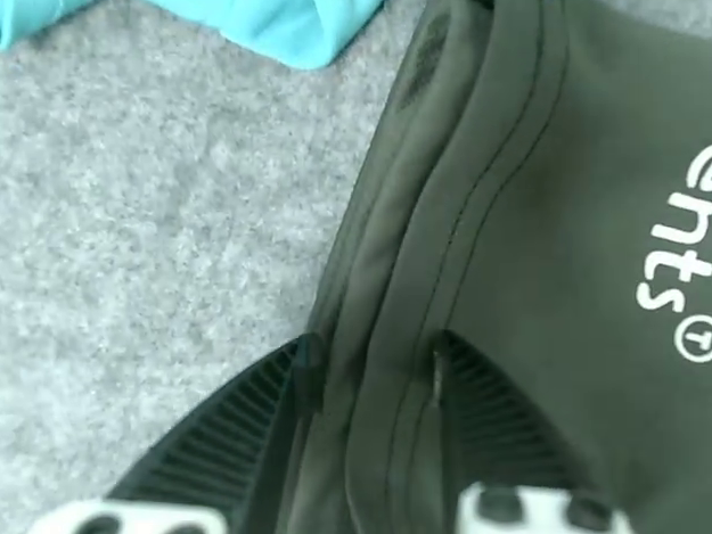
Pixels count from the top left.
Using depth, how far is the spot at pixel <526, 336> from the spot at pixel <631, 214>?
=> Approx. 4.0 cm
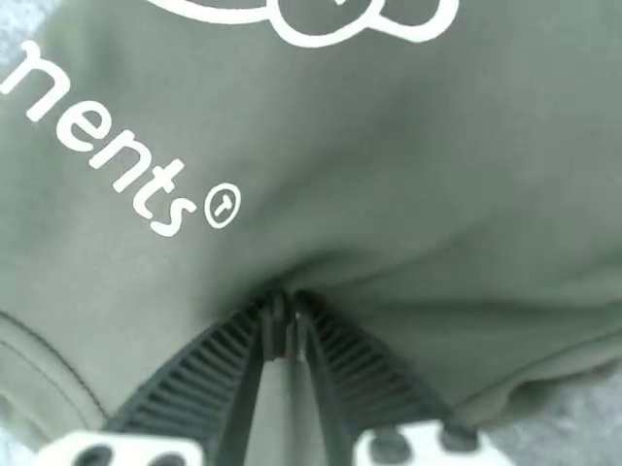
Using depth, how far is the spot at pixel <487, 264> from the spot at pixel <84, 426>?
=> Approx. 14.5 cm
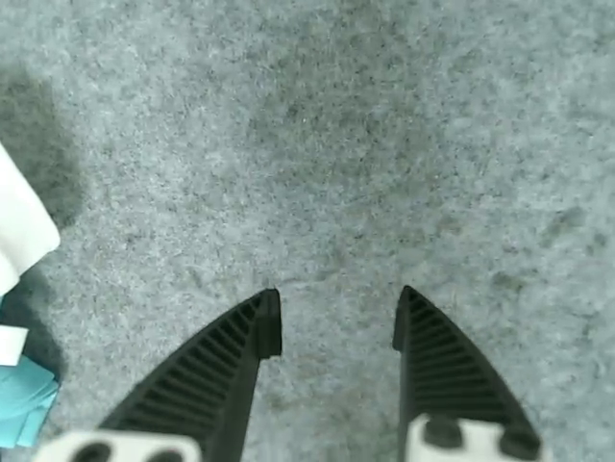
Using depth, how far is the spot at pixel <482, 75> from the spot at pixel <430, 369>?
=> Approx. 11.2 cm
